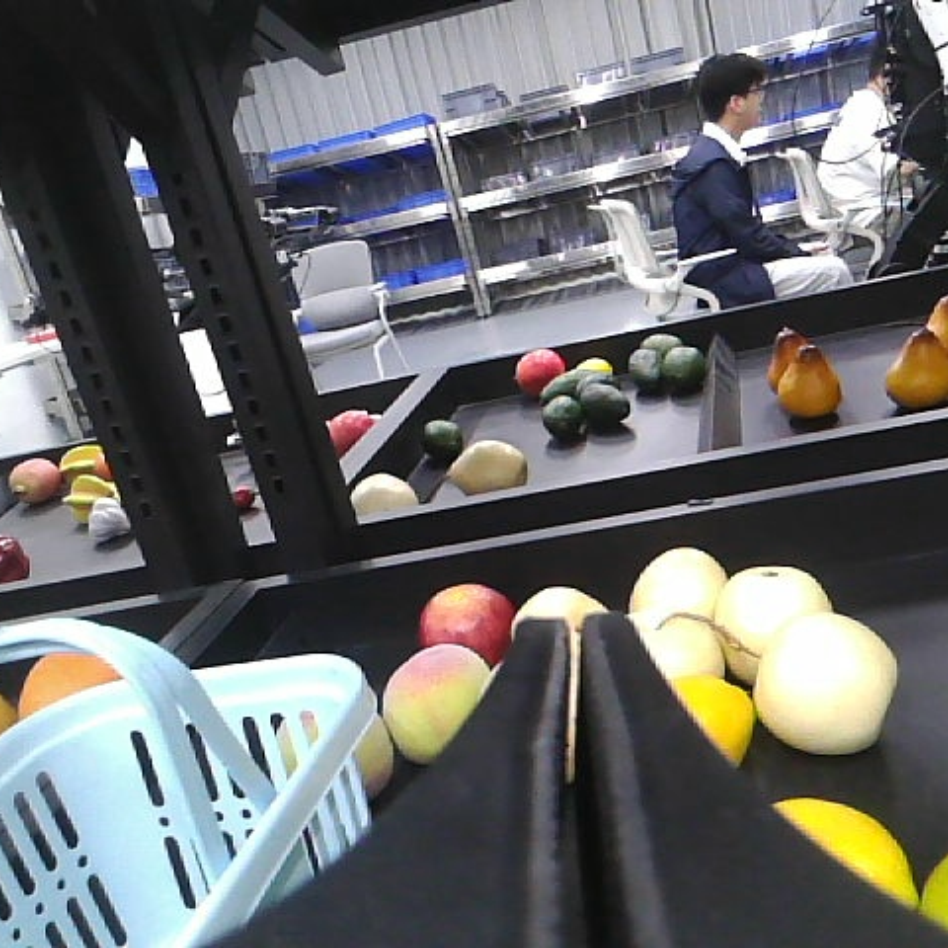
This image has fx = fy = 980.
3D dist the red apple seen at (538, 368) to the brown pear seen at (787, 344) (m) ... 0.447
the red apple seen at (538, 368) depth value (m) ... 1.534
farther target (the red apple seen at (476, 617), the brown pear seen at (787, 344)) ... brown pear
